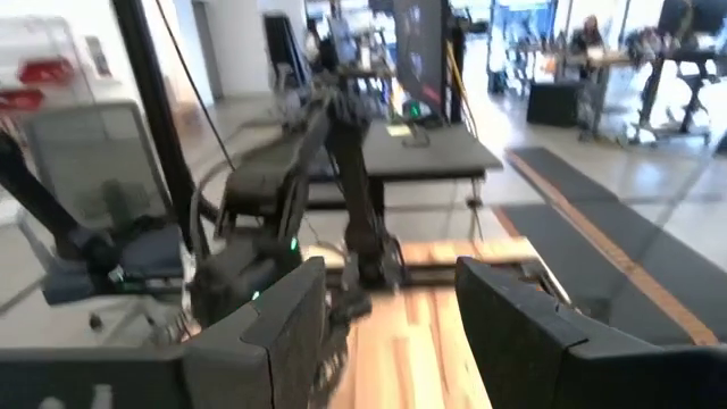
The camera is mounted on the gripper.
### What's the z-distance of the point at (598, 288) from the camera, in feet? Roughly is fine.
7 feet

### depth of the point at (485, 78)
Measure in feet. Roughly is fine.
18 feet

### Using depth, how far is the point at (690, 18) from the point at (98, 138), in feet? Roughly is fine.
17 feet

